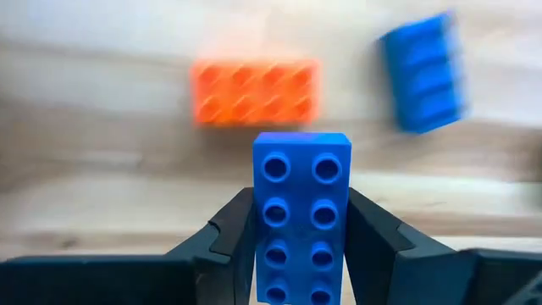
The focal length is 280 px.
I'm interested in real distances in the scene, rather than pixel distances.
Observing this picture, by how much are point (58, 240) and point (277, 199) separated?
0.147 m

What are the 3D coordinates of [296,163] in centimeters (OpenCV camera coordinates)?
(0.8, 0.3, 8.7)

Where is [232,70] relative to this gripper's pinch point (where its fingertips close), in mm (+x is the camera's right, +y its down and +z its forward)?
(-31, -62, 30)

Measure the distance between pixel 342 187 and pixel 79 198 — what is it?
15.1 cm

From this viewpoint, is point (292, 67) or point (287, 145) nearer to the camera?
point (287, 145)

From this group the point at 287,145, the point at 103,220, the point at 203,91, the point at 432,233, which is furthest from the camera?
the point at 432,233

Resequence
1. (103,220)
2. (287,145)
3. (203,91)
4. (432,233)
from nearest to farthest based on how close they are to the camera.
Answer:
(287,145) < (203,91) < (103,220) < (432,233)

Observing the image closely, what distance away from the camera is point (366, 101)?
18.1cm

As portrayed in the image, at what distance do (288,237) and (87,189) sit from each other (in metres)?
0.129

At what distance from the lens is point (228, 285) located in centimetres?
6.1

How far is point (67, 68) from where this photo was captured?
0.147m

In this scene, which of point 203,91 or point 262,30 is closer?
point 203,91

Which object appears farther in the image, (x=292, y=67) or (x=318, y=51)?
(x=318, y=51)

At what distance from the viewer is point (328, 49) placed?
0.172 metres

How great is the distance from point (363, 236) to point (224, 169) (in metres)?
0.109

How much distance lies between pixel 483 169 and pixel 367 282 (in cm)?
19.0

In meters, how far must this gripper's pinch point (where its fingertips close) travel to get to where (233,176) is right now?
0.071

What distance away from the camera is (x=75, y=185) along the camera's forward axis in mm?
155

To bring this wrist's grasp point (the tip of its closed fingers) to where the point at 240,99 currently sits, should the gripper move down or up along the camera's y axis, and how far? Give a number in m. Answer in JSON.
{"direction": "up", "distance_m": 0.048}

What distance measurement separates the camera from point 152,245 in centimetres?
16.7

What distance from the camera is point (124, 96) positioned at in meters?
0.154

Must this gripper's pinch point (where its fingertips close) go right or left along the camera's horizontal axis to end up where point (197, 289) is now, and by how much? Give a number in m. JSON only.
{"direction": "left", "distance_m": 0.022}

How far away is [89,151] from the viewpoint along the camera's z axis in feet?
0.505

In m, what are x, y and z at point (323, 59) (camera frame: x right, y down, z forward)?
(0.032, -0.060, 0.173)

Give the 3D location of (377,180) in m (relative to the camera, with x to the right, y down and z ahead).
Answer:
(0.073, 0.017, 0.190)

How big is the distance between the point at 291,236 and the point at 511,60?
0.728 feet

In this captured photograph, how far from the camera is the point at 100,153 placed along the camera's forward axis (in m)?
0.155
